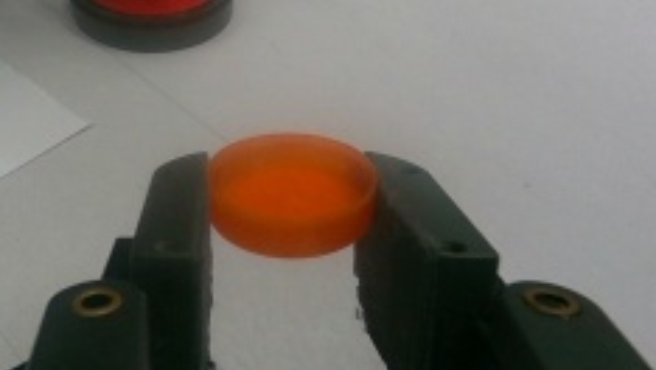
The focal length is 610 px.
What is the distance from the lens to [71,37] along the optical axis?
229 millimetres

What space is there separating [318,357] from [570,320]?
0.094m

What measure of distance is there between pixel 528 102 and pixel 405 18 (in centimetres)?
6.6

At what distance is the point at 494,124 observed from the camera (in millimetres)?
230

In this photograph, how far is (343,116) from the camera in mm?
220

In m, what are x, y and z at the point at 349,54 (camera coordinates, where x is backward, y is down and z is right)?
(-0.248, -0.052, 0.008)

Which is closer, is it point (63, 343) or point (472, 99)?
point (63, 343)

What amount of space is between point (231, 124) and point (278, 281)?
66 mm

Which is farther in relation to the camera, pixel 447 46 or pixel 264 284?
pixel 447 46

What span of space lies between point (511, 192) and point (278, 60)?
9.8cm

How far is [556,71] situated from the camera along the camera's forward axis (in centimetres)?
25.9

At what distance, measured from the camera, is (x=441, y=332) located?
77mm

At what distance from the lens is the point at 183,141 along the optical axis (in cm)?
20.0

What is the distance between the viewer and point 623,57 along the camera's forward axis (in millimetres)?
274

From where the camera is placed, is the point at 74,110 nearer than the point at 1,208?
No

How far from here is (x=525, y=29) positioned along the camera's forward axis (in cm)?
27.9

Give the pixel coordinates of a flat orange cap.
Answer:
[292,194]

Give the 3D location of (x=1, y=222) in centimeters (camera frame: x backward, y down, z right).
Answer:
(-16.5, 1.1, -9.5)
